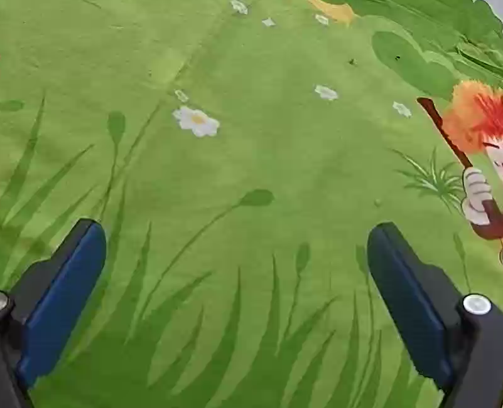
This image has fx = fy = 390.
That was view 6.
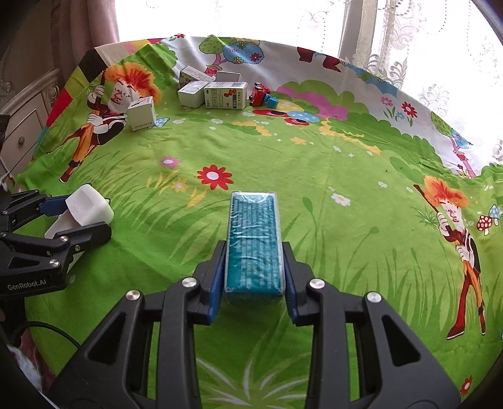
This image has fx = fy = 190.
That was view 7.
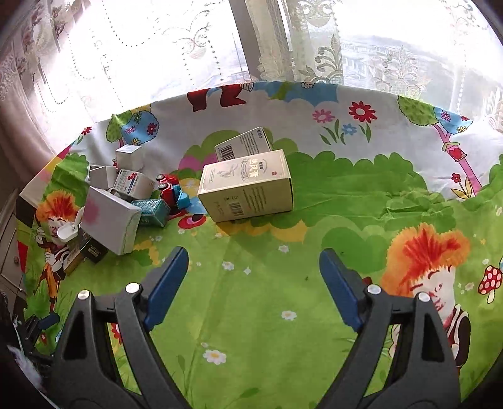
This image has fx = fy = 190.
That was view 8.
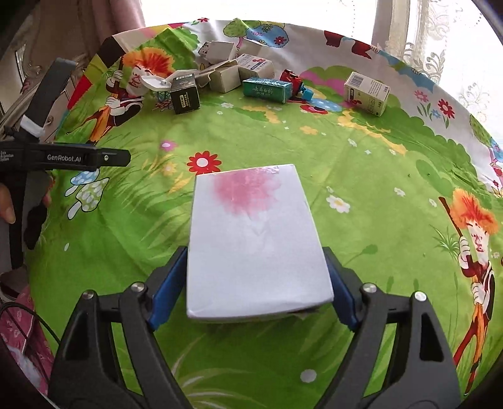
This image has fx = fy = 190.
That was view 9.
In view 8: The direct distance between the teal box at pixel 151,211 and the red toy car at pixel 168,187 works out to 4.2 centimetres.
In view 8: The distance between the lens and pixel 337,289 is 7.9 centimetres.
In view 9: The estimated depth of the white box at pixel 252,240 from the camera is 9.4 centimetres.
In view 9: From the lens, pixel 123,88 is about 26.3 centimetres away.
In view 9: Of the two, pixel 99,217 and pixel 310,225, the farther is pixel 99,217.
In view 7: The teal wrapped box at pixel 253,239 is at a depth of 10.3 centimetres.
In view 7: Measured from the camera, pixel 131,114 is 23.9 centimetres away.
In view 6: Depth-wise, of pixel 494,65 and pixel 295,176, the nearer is pixel 295,176.
